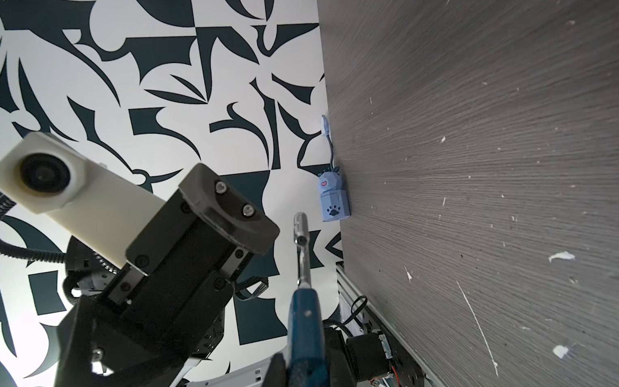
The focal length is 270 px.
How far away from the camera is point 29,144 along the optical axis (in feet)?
0.464

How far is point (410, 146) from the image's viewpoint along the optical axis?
32.9cm

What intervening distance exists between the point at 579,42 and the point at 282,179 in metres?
0.612

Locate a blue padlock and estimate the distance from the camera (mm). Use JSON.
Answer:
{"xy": [306, 344], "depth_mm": 84}

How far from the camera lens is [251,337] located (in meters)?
0.728

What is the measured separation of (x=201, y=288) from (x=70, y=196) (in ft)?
0.284

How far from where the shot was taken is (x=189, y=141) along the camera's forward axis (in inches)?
26.70

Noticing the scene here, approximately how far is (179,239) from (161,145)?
582 millimetres

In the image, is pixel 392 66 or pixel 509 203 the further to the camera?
pixel 392 66

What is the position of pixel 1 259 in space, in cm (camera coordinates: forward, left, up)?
(60.8, 70.1, -14.0)

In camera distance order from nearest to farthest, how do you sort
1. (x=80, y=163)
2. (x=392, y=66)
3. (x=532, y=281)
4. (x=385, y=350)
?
(x=80, y=163)
(x=532, y=281)
(x=392, y=66)
(x=385, y=350)

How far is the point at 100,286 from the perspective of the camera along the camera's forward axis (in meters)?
0.221

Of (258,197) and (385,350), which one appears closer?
(385,350)

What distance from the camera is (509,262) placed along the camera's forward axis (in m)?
0.209

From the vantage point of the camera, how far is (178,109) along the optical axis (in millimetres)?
671

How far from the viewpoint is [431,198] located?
0.299m

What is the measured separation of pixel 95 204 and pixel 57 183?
2.0cm

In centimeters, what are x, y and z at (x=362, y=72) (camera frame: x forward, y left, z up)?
(44.3, -8.3, 17.7)
